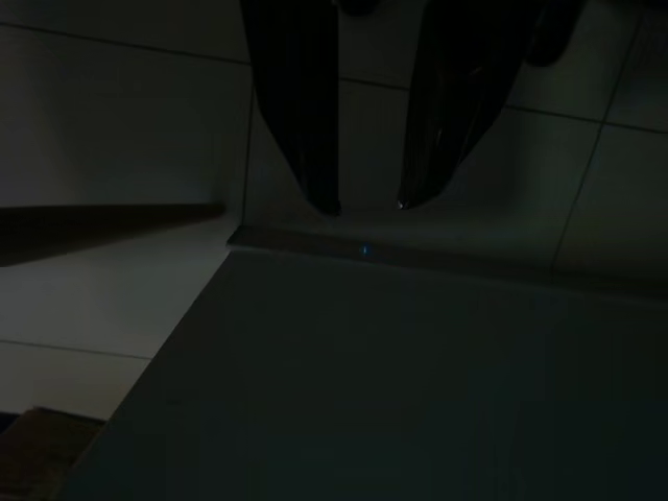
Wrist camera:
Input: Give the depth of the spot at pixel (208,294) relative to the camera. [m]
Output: It's roughly 0.524 m from the lens.
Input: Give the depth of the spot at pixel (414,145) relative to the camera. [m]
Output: It's roughly 0.089 m from the lens.
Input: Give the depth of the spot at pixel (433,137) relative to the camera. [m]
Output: It's roughly 0.078 m from the lens.
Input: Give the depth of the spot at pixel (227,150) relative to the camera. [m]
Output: It's roughly 0.665 m from the lens.
